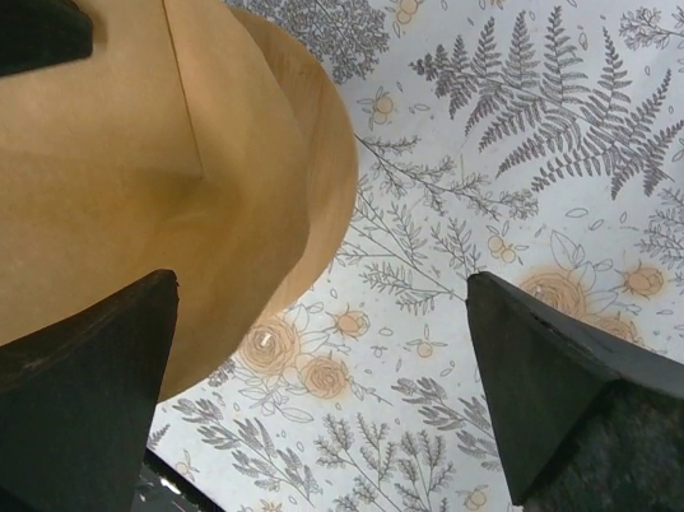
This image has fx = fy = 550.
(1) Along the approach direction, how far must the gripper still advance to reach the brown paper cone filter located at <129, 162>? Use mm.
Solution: 36
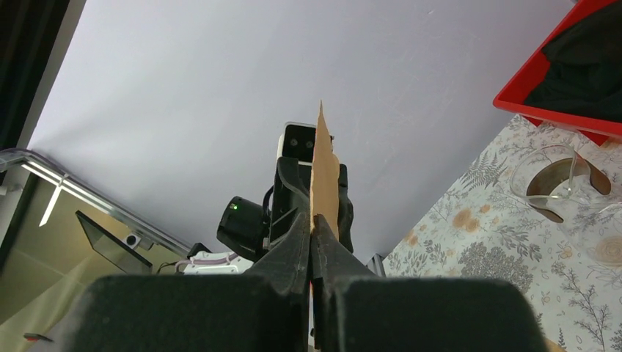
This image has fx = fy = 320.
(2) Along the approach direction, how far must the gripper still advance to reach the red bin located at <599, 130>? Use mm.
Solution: 209
